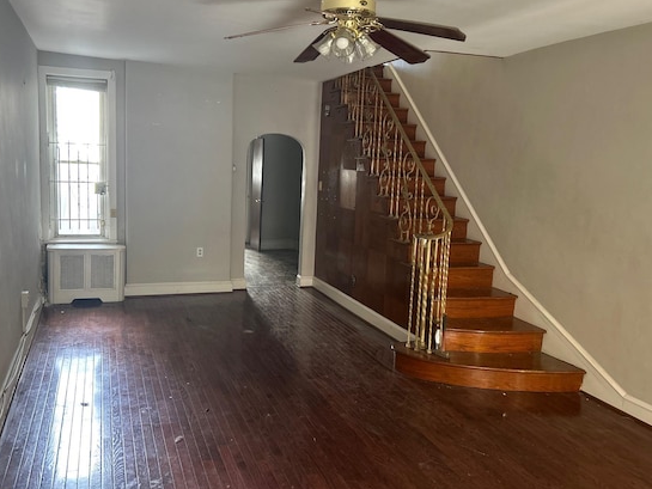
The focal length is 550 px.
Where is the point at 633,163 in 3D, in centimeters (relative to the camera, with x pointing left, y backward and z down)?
(-211, -382, -56)

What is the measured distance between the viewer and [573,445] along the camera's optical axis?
341cm

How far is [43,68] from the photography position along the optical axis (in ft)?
18.8

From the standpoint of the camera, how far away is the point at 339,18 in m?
2.86

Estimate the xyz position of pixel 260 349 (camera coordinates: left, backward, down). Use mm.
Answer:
(575, -4819, 918)

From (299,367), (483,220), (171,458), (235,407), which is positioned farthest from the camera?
(483,220)

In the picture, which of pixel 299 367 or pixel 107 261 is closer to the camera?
pixel 299 367

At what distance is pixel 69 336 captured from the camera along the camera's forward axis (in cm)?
496

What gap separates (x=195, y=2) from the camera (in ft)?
11.8

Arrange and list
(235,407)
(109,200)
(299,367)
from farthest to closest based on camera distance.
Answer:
(109,200)
(299,367)
(235,407)

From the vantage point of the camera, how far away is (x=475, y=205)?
215 inches

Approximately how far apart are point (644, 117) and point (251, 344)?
3.52m

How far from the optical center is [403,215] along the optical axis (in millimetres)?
5255

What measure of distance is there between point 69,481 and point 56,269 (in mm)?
3625

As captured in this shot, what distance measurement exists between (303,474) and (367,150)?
146 inches

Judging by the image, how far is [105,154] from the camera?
622 centimetres

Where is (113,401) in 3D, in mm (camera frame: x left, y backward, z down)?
(1423, -3676, 1046)

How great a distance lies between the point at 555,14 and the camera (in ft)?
11.8

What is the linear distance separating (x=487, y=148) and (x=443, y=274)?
1473 mm

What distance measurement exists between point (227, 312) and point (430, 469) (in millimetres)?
3363

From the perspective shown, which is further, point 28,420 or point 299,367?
point 299,367

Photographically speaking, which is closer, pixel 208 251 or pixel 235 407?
pixel 235 407

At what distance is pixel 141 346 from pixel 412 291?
239cm
